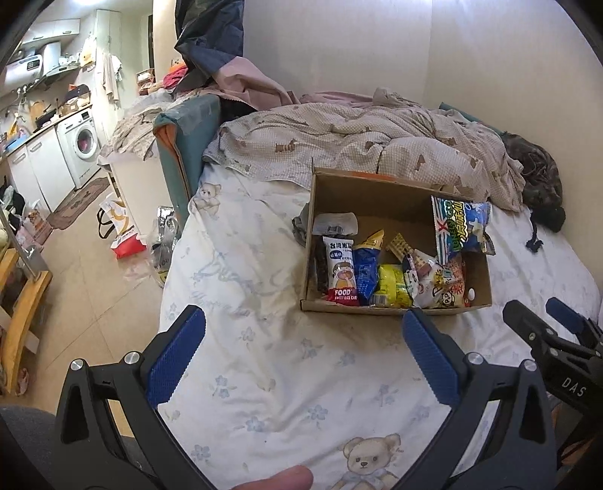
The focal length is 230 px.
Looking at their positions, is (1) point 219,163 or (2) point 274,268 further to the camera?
(1) point 219,163

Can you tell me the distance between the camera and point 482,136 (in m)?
0.590

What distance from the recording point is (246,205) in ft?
1.724

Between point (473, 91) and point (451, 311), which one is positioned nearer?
point (451, 311)

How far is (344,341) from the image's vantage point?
0.989 ft

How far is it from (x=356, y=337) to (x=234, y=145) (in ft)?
2.195

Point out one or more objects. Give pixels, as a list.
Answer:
- nearby box (395, 305)

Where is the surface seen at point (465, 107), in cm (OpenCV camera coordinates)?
(115.3, -95.1, 114.3)

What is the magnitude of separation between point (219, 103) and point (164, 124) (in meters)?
0.475

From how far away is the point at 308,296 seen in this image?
1.035ft

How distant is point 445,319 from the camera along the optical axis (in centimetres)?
32.2

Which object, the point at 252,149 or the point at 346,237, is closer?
the point at 346,237

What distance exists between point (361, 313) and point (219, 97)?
35.79 inches

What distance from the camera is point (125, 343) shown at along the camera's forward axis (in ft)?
2.198

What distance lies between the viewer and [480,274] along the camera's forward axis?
287mm

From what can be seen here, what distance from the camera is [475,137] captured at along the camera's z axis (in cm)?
58.9

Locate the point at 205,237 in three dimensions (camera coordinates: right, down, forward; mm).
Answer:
(-193, -8, 432)

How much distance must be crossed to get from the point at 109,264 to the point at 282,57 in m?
1.711
